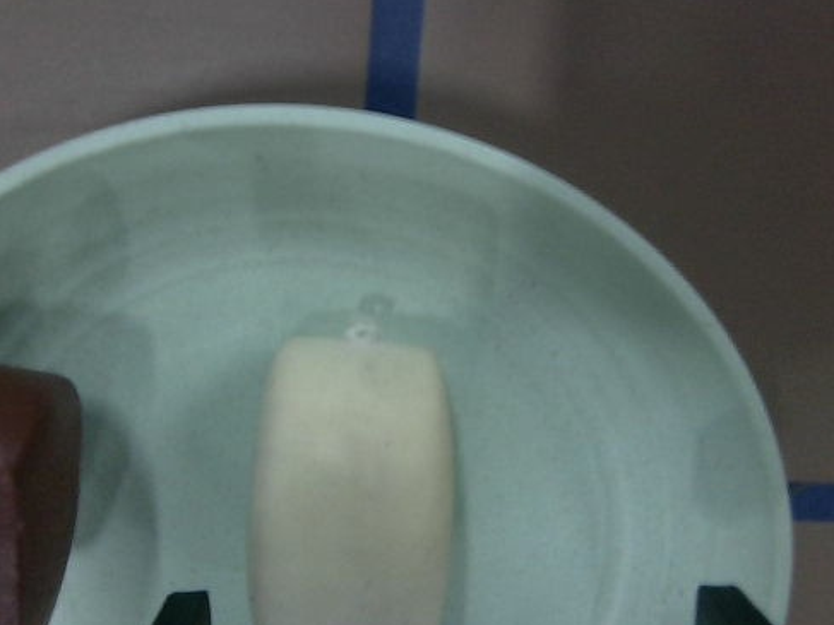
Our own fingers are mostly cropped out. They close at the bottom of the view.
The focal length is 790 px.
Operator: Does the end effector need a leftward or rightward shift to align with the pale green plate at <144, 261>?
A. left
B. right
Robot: A
